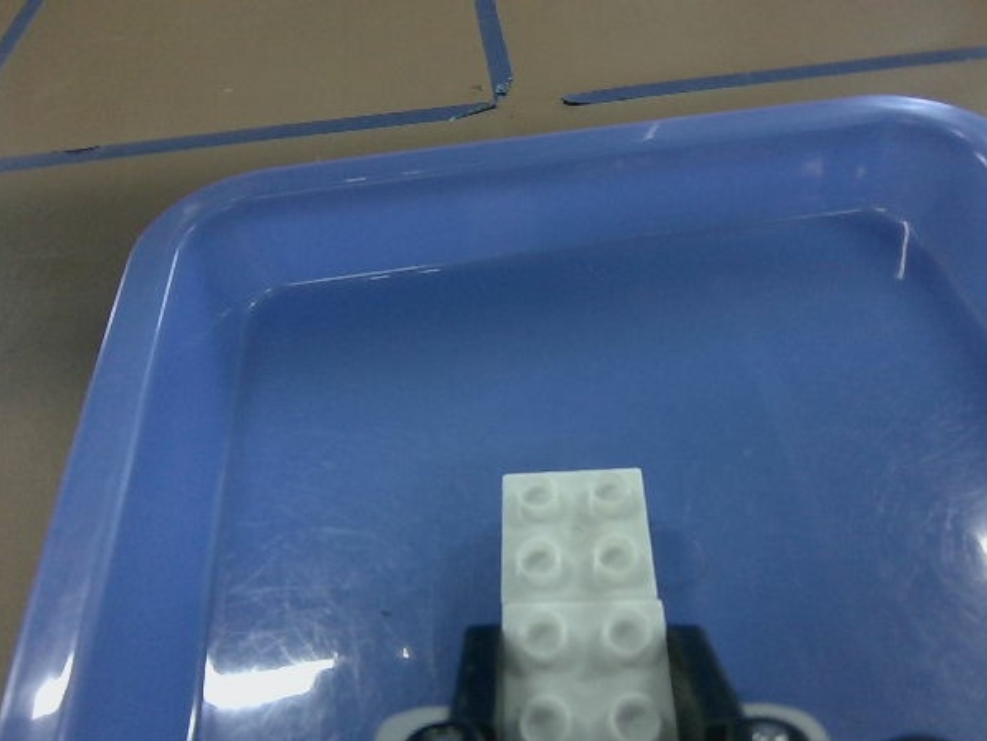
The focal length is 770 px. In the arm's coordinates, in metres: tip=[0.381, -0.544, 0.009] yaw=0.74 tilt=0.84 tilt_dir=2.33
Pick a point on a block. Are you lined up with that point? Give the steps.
Block: pixel (574, 525)
Spot straight below the gripper: (584, 673)
Offset right in the picture ≈ 0.000 m
Offset up in the picture ≈ 0.030 m
Picture right, in the arm's axes = (cos(yaw), sin(yaw)) = (cos(0.74), sin(0.74)) = (0.738, 0.674)
Picture up, in the arm's axes = (-sin(yaw), cos(yaw)) = (-0.674, 0.738)
Move = offset right × picture right + offset up × picture up = 0.000 × (0.738, 0.674) + 0.030 × (-0.674, 0.738) = (-0.020, 0.022) m
Target = tip + move = (0.381, -0.544) + (-0.020, 0.022) = (0.361, -0.522) m
Distance to move = √((-0.020)² + 0.022²) = 0.030 m
Lined up (within 0.02 m)? 0.030 ≥ 0.02, so no
